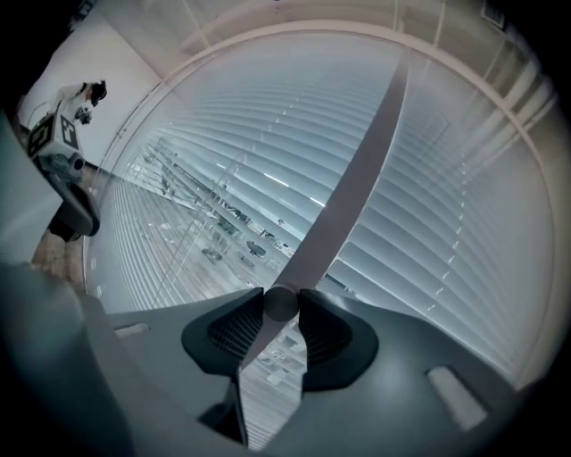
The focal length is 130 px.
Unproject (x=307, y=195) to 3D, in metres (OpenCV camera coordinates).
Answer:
(0.028, -0.038, 0.165)

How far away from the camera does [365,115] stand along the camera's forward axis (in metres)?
0.172

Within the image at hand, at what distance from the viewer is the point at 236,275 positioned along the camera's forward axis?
0.534 feet

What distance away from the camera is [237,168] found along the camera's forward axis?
210mm

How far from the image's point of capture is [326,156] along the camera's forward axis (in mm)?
172

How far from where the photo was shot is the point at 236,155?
218 millimetres

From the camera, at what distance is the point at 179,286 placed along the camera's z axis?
181mm

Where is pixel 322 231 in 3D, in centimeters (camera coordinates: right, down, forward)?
(3.4, 0.5, 12.1)

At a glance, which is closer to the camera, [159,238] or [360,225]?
[360,225]

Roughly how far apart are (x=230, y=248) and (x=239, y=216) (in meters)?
0.046

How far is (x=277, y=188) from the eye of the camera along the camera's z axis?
17.9cm

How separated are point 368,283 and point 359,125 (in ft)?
0.746

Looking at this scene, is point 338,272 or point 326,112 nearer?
point 338,272

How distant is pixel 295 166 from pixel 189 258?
218 millimetres

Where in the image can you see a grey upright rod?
[357, 178]

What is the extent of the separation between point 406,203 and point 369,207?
55 mm

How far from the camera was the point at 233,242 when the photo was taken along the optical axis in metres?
0.177

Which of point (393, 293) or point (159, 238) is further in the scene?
point (159, 238)
